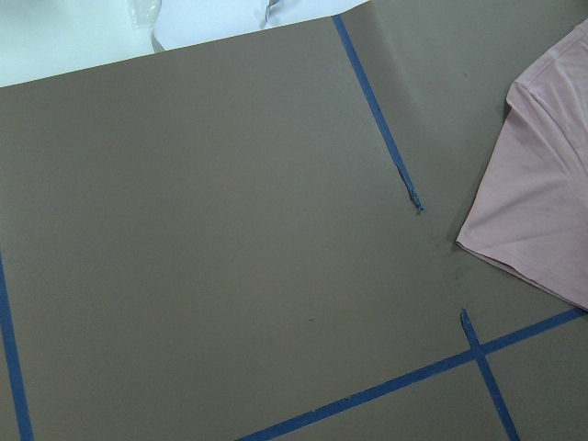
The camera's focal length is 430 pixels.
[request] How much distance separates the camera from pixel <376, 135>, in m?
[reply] It's 0.464 metres away.
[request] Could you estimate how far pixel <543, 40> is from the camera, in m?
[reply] Somewhere near 0.523 metres.
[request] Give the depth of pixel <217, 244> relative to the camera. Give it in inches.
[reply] About 16.3 inches.
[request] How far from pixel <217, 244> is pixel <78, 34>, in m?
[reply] It's about 0.372 metres.
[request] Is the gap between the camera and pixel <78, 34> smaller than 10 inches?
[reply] no
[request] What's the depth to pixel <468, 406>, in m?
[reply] About 0.396 metres from the camera.
